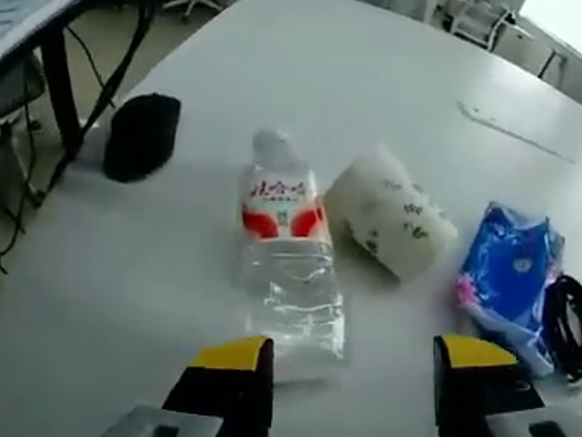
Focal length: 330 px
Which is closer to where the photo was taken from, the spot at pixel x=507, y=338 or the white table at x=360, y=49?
That's the spot at pixel x=507, y=338.
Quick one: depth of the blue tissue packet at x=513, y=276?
20.8 cm from the camera.
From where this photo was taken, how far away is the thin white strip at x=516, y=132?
The thin white strip at x=516, y=132 sits about 44.4 cm away.
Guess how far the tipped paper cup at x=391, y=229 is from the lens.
18.9 cm from the camera.
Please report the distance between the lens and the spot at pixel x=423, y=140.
It's roughly 35.3 cm from the lens.
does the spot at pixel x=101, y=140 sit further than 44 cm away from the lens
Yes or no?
no
